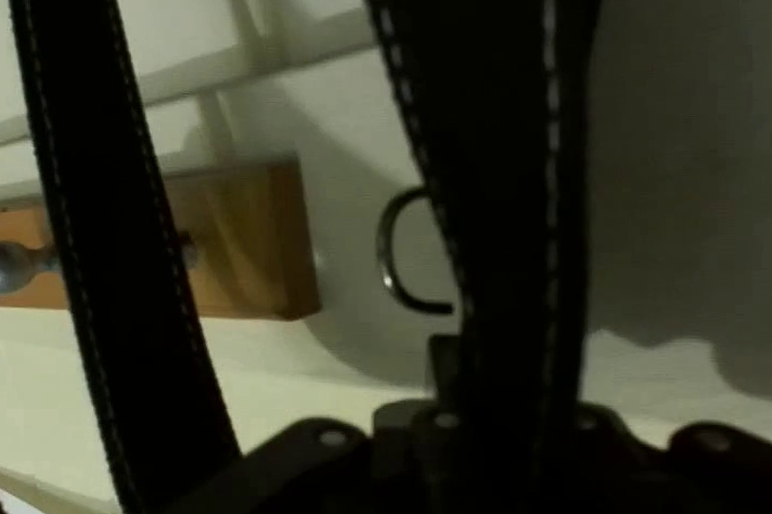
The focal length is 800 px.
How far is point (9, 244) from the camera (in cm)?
27.6
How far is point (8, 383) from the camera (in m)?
0.409
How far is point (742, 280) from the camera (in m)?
0.150
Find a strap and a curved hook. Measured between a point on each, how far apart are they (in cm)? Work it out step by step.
Strap: pixel (132, 332), depth ≈ 16.6 cm
Curved hook: pixel (436, 308), depth ≈ 19.4 cm
Difference in the image plane ≈ 6.7 cm
Depth difference = 19.4 - 16.6 = 2.8 cm
Total distance = √(difference in the image plane² + depth difference²) = √(6.7² + 2.8²) = 7.3 cm
